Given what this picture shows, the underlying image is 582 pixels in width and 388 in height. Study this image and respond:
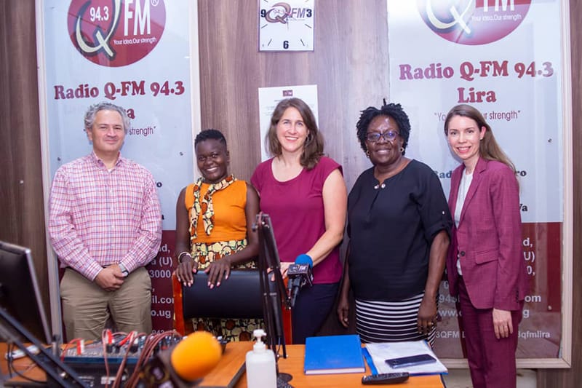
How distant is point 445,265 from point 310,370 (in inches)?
48.6

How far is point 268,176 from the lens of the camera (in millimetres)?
2510

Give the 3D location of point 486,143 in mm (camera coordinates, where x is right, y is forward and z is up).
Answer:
(973, 2316, 250)

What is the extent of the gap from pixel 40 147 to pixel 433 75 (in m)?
2.62

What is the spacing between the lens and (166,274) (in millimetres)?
3076

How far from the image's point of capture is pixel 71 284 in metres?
2.68

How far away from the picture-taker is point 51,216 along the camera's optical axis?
2600 mm

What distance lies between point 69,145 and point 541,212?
9.93 feet

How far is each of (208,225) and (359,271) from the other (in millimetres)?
794

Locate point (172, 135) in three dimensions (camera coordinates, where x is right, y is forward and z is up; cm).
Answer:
(-77, 304, 38)

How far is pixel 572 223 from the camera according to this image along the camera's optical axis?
273cm

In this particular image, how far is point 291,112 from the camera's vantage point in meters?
2.48

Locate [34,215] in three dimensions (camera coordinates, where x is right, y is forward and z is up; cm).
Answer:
(-176, 319, -14)

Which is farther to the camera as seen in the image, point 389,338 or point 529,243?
point 529,243

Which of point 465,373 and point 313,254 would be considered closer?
point 313,254

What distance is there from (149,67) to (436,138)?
6.18 feet

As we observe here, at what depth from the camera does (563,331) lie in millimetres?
2756

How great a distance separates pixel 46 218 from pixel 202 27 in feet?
5.41

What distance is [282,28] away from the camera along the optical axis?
113 inches

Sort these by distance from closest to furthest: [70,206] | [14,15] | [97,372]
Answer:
[97,372], [70,206], [14,15]

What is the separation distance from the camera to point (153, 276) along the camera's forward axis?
308 centimetres

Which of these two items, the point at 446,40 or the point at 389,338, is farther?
the point at 446,40

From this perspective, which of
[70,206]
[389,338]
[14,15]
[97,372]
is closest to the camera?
[97,372]
